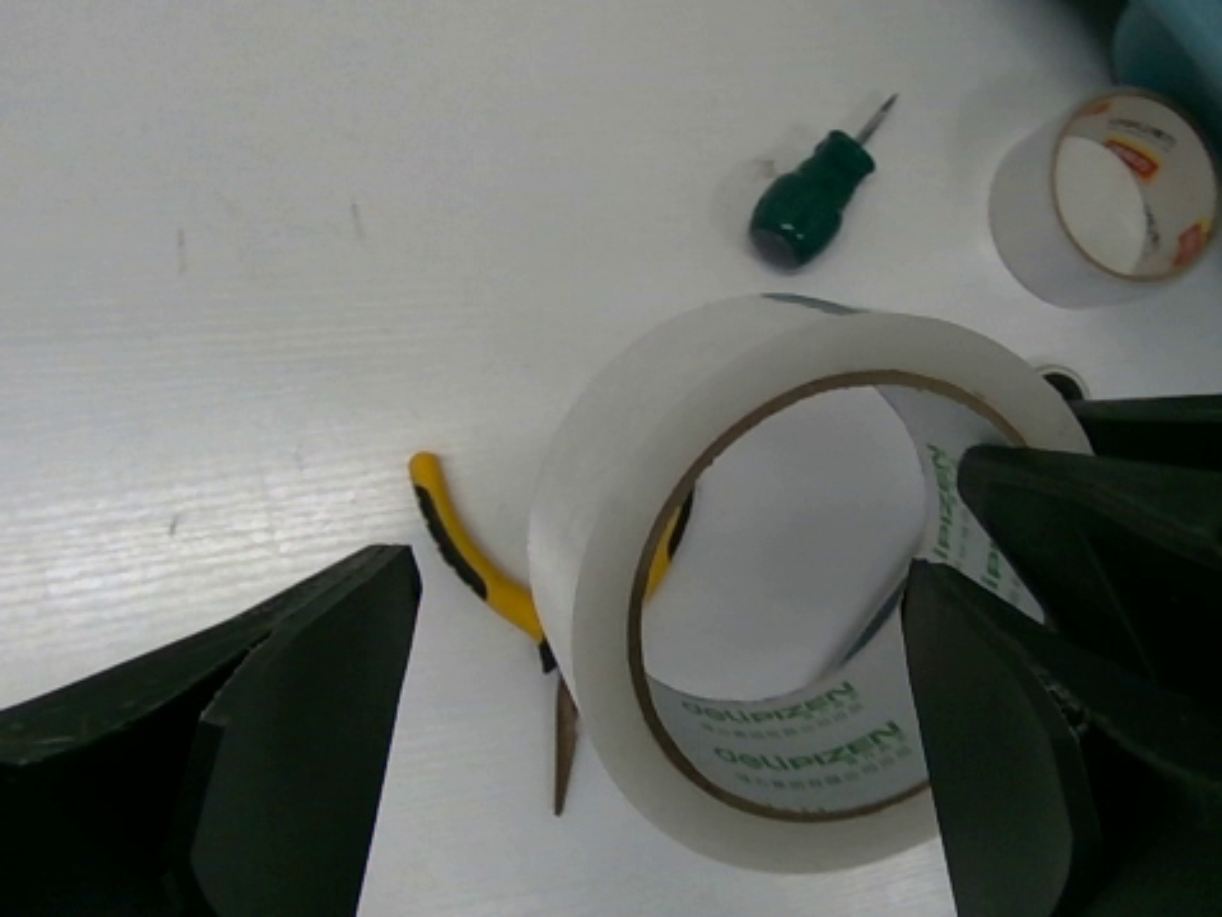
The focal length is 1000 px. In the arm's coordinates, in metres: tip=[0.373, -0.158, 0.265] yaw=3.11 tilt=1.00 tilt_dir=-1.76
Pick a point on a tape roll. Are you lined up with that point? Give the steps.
Tape roll: at (803, 780)
Where the gripper would land if it went straight down: (649, 576)
Error right in the picture ≈ 0.034 m
Error up in the picture ≈ -0.037 m
Picture right, in the arm's axes = (cos(yaw), sin(yaw)) = (cos(3.11), sin(3.11)) = (-1.000, 0.032)
Picture up, in the arm's axes = (-sin(yaw), cos(yaw)) = (-0.032, -1.000)
Move = error right * picture right + error up * picture up = 0.034 * (-1.000, 0.032) + (-0.037) * (-0.032, -1.000) = (-0.033, 0.038) m
Target = tip + move = (0.373, -0.158) + (-0.033, 0.038) = (0.340, -0.120) m
Length of the move = sqrt((-0.033)^2 + 0.038^2) = 0.050 m
Lined up (within 0.02 m)? 0.050 >= 0.02, so no
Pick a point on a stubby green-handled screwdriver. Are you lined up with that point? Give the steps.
Stubby green-handled screwdriver: at (790, 225)
Where the gripper would land if it went straight down: (649, 576)
Error right in the picture ≈ 0.096 m
Error up in the picture ≈ 0.134 m
Picture right, in the arm's axes = (cos(yaw), sin(yaw)) = (cos(3.11), sin(3.11)) = (-1.000, 0.032)
Picture up, in the arm's axes = (-sin(yaw), cos(yaw)) = (-0.032, -1.000)
Move = error right * picture right + error up * picture up = 0.096 * (-1.000, 0.032) + 0.134 * (-0.032, -1.000) = (-0.100, -0.131) m
Target = tip + move = (0.373, -0.158) + (-0.100, -0.131) = (0.273, -0.289) m
Length of the move = sqrt((-0.100)^2 + (-0.131)^2) = 0.165 m
Lined up (within 0.02 m)? 0.165 >= 0.02, so no
